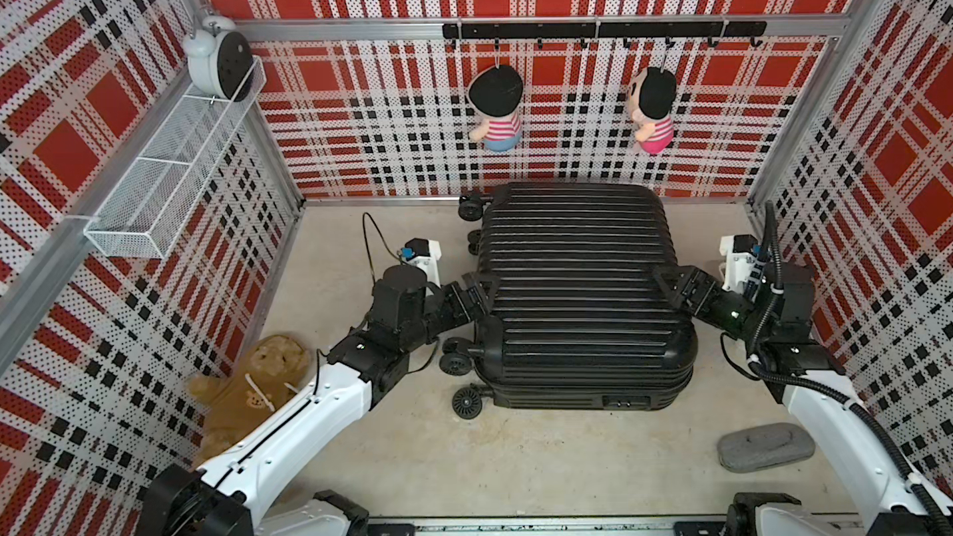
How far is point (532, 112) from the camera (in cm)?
110.7
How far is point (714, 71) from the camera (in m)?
1.01
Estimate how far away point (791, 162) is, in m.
1.14
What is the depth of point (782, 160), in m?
1.14
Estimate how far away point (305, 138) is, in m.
1.13
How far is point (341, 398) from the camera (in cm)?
53.2
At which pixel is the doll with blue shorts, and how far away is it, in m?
(495, 91), 0.941 m
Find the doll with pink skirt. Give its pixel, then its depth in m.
(653, 90), 0.975 m
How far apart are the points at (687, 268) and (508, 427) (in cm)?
42.4
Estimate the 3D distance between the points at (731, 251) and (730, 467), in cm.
36.5
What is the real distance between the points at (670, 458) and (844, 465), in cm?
38.8
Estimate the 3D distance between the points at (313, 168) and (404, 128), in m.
0.27
